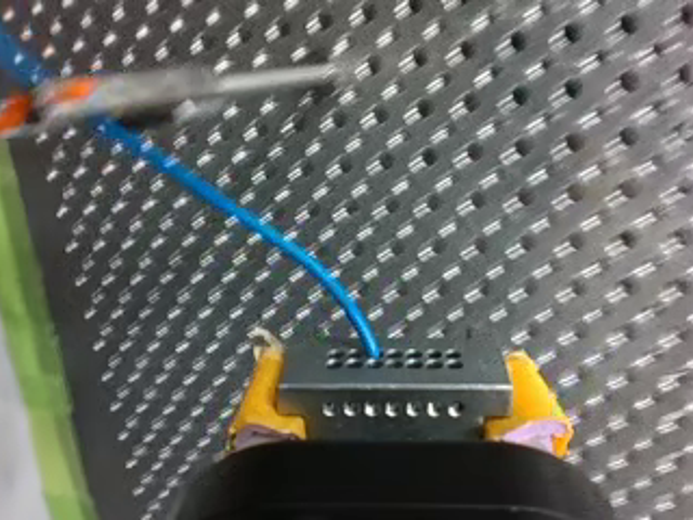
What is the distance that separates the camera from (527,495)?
3.27 inches

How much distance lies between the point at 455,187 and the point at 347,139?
0.05m

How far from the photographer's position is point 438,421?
0.11 m

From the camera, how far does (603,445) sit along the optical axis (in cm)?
28.8

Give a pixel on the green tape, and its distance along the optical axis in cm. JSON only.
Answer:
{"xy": [22, 326], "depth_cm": 41.8}

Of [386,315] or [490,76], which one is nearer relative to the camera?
[490,76]

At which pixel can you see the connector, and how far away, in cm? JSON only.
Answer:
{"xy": [390, 375], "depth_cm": 11.3}

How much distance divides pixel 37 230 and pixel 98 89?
0.883ft

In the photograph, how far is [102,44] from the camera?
32.8cm

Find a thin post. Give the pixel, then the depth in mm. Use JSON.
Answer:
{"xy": [193, 87], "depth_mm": 179}

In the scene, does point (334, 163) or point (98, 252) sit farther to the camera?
point (98, 252)

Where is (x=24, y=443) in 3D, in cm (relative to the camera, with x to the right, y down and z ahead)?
(-21.7, 12.4, 45.5)

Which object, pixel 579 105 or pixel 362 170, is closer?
pixel 579 105

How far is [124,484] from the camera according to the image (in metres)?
0.43

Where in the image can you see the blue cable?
[239,217]

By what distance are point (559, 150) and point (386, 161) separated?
0.08 meters

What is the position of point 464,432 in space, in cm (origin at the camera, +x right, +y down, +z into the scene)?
(2.1, 3.1, 11.4)

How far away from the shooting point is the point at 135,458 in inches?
16.36

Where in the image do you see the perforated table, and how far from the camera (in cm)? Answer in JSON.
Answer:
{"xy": [626, 217], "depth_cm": 25.5}

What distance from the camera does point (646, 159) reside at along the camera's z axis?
0.25m

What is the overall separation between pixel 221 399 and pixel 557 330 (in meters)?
0.19

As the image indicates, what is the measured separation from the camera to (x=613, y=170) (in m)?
0.25
